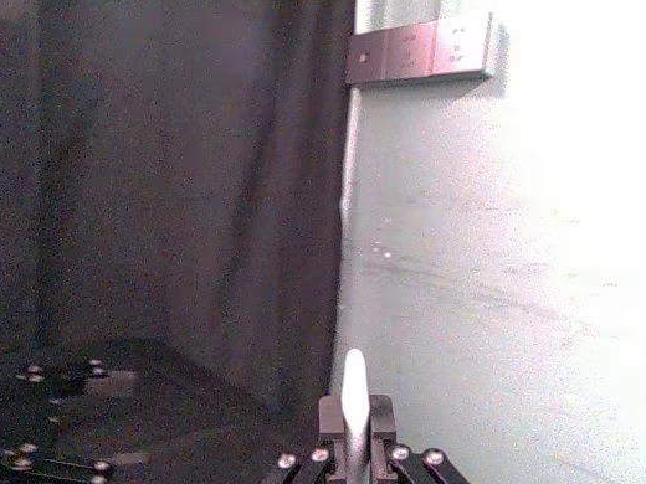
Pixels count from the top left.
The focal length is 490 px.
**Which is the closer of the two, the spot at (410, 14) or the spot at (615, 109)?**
the spot at (615, 109)

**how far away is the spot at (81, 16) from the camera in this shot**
0.623 m

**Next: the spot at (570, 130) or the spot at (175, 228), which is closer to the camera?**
the spot at (570, 130)

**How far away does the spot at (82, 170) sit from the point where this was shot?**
0.662 m

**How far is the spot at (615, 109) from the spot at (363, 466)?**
0.614 m

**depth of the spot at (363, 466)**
0.142 m

